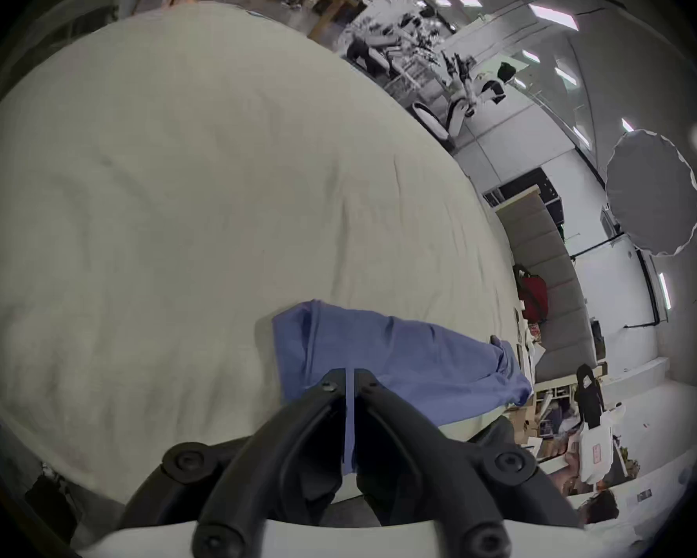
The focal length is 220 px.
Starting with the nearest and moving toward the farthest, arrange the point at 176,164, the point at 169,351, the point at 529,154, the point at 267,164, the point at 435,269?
1. the point at 169,351
2. the point at 176,164
3. the point at 267,164
4. the point at 435,269
5. the point at 529,154

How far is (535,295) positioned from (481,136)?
9.809 ft

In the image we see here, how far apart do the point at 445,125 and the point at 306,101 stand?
103.93 inches

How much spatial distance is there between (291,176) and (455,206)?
20.78 inches

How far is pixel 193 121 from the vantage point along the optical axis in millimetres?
160

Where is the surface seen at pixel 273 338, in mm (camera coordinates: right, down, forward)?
(-55, 44, 154)

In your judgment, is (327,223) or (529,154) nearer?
(327,223)

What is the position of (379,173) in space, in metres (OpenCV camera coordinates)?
(0.052, -0.175, 0.342)

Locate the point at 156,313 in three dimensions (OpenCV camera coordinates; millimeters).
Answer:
(-123, 23, 108)

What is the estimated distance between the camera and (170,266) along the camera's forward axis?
4.80 inches

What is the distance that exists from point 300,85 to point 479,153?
10.973ft

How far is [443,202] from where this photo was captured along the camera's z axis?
513 millimetres

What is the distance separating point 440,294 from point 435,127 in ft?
8.126

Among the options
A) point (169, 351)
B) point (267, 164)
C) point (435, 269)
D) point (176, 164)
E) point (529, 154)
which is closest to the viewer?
point (169, 351)

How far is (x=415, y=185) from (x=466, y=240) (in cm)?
21.7

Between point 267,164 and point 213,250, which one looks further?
point 267,164

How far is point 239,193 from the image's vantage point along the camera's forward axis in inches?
6.85

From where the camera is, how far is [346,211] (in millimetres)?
254

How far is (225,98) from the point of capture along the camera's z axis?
0.194 m

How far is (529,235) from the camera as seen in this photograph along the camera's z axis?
103.2 cm

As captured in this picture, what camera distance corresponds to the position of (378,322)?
21.2cm

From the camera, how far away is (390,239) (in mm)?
292

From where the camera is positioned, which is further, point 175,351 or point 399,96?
point 399,96
